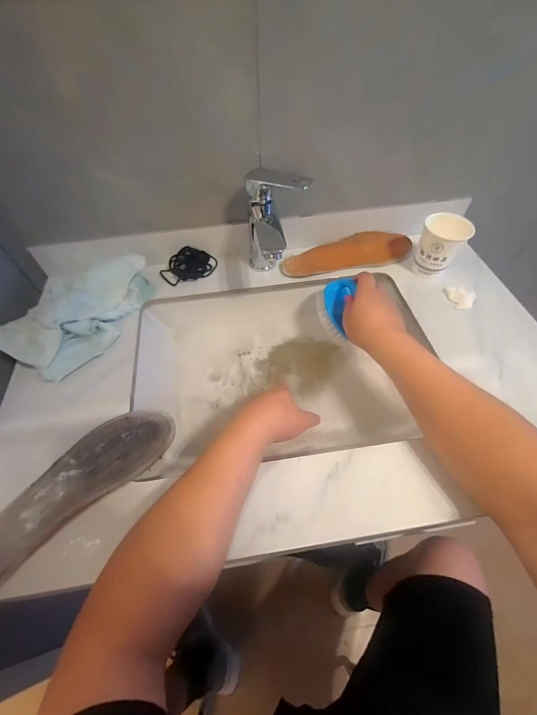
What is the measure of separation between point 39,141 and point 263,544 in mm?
594

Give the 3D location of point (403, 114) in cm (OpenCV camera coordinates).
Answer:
(20.1, -36.5, 46.4)

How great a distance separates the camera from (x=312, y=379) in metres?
0.54

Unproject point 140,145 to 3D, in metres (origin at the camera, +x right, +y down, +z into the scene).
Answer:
(-0.195, -0.319, 0.451)

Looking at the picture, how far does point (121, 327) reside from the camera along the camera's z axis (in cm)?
46.8

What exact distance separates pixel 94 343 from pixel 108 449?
0.554 feet

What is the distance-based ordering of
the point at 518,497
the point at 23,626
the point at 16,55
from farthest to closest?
the point at 23,626, the point at 16,55, the point at 518,497

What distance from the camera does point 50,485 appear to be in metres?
0.34

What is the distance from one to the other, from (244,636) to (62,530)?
82.9 cm

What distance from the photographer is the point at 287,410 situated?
0.37 metres

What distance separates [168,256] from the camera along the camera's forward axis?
0.56 meters

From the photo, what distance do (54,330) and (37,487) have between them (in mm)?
199

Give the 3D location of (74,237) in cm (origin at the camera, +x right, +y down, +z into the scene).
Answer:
(-32.4, -19.9, 49.3)

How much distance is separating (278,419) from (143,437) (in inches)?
6.95

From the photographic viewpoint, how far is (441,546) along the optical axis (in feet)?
1.98

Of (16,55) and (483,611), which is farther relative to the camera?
(483,611)

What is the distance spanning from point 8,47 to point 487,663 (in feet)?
3.54

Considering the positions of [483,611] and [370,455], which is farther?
[483,611]

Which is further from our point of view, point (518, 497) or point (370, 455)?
point (370, 455)

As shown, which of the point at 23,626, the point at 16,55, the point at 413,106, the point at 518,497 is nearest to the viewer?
the point at 518,497

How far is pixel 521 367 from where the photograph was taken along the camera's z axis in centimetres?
44.0

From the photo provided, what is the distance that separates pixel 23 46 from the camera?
0.35 metres

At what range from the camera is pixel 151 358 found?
479 millimetres
